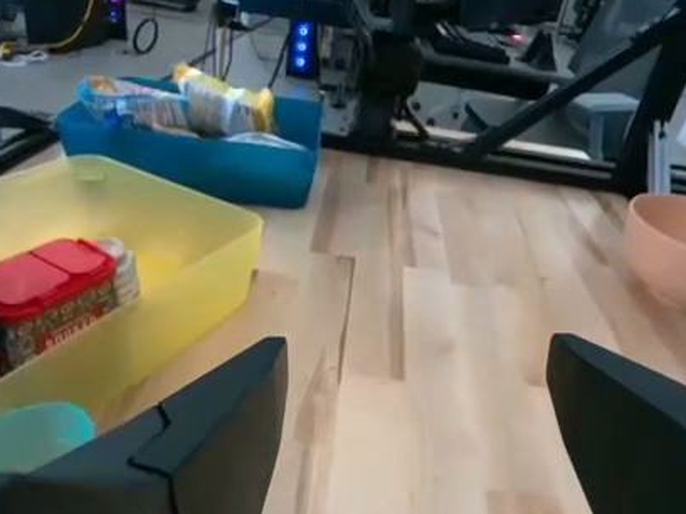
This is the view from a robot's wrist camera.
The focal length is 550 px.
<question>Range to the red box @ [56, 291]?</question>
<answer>roughly 27.7 centimeters</answer>
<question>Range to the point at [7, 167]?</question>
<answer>roughly 56.8 centimeters</answer>
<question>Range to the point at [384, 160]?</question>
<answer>roughly 73.5 centimeters</answer>
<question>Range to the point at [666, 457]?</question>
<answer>roughly 6.8 centimeters</answer>
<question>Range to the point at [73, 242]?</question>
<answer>roughly 31.5 centimeters</answer>
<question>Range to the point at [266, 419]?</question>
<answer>roughly 9.0 centimeters</answer>
